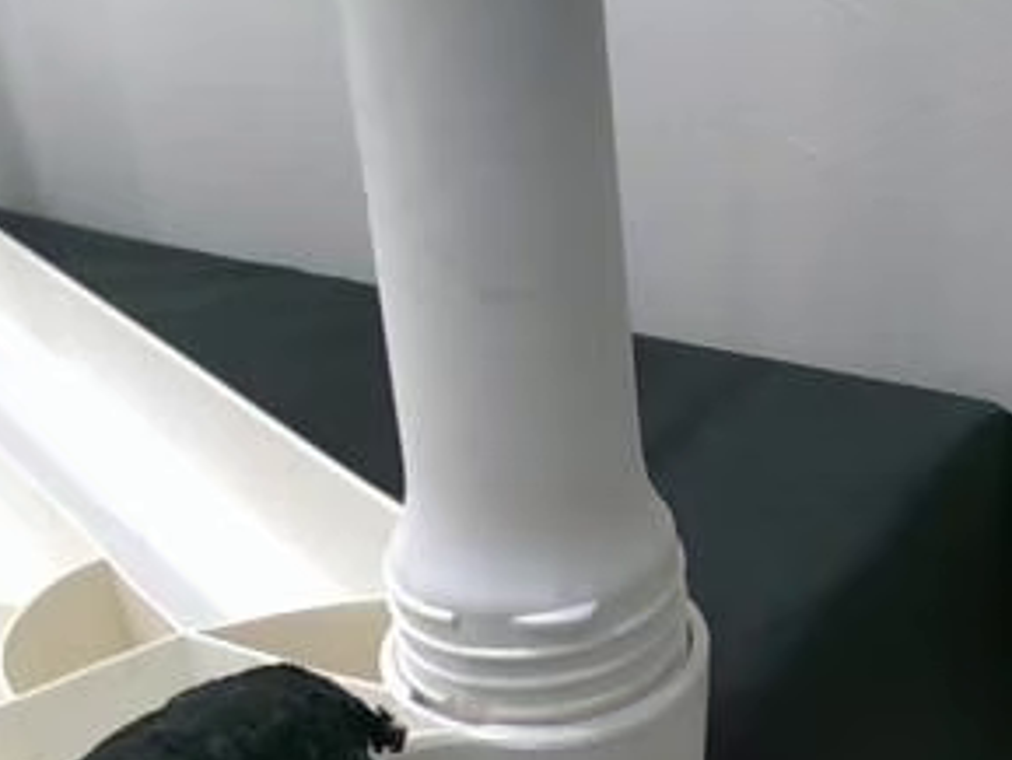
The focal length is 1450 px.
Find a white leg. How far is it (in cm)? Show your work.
Pixel: (537, 583)
Opposite edges: (376, 244), (617, 225)
Size in the image = √((617 − 376)² + (244 − 225)²) = 242 px
True size ≈ 3.8 cm
Depth = focal length × true size / size in the image = 1450 × 3.8 / 242 = 22.8 cm
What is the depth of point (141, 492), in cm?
37.1
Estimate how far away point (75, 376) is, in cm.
43.3
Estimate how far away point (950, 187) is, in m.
0.417
